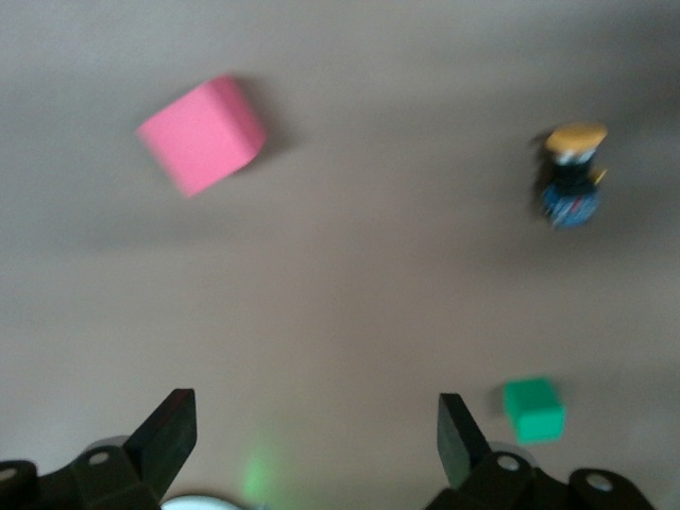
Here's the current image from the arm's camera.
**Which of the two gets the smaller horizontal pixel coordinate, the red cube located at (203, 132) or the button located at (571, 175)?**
the red cube

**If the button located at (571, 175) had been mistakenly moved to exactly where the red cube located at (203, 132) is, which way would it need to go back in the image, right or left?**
right

